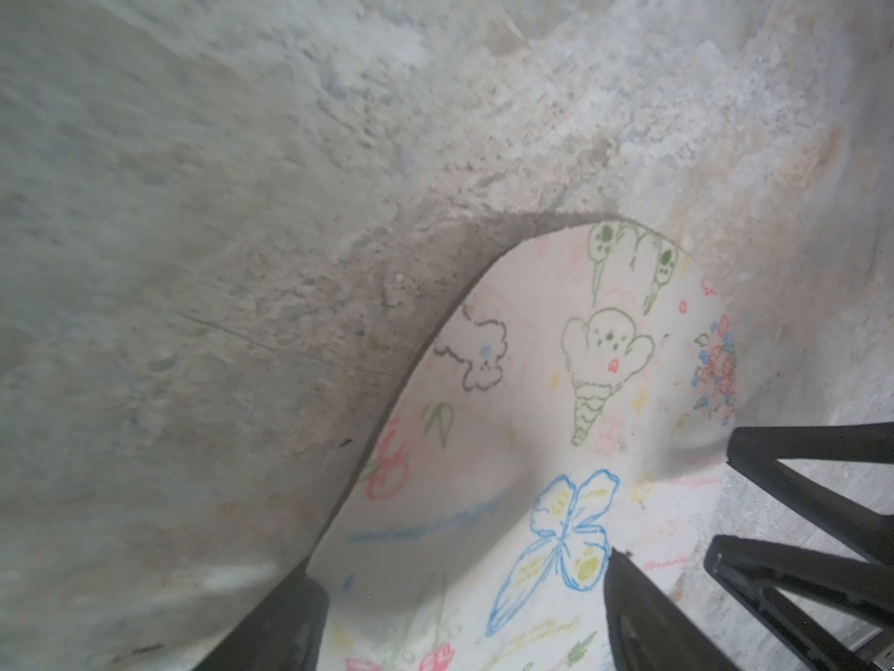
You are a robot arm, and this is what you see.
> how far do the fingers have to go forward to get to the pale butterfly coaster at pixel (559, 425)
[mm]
About 28mm along the axis.
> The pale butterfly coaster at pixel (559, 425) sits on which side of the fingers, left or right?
Right for the pale butterfly coaster at pixel (559, 425).
